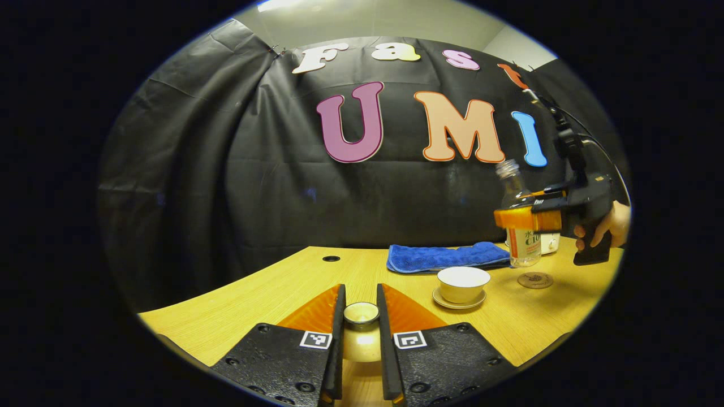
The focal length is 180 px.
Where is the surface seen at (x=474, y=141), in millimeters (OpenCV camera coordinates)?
(398, -258, 507)

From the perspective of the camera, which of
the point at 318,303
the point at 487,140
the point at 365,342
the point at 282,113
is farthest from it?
the point at 282,113

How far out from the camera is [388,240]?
25.13 inches

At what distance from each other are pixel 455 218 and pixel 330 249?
18.32 inches

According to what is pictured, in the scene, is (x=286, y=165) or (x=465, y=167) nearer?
(x=465, y=167)

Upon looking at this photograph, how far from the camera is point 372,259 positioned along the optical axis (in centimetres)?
52.5

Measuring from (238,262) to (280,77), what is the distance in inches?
37.98

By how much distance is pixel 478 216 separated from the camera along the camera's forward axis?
546 mm

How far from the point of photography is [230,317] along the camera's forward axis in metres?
0.16

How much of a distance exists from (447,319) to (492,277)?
7.58 inches

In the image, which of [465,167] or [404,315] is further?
[465,167]

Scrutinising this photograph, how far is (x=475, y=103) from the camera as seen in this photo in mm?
486

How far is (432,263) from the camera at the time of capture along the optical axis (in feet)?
1.22

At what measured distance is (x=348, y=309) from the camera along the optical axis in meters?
0.11

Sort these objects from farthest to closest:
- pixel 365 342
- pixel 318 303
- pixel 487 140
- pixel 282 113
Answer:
pixel 282 113 → pixel 487 140 → pixel 318 303 → pixel 365 342

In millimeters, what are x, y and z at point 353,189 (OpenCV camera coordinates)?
(-29, -67, 635)

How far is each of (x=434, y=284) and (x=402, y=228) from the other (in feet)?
1.04

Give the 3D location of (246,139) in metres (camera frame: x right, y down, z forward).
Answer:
(-0.433, -0.287, 0.538)

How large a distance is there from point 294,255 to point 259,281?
0.759 ft

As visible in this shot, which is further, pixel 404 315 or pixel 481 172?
pixel 481 172

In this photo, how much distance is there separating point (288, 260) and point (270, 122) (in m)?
0.60

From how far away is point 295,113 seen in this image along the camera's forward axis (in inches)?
24.75

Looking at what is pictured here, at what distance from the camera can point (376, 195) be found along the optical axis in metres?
0.62
